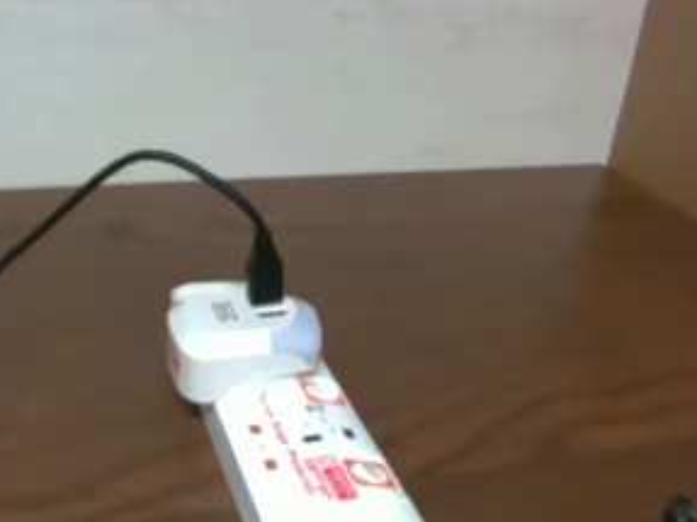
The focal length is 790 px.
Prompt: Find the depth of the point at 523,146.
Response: 73.1cm

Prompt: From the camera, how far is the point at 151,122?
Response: 58.6cm

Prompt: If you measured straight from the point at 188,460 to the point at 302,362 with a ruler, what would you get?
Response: 6.7cm

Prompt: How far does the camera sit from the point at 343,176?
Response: 66.6cm

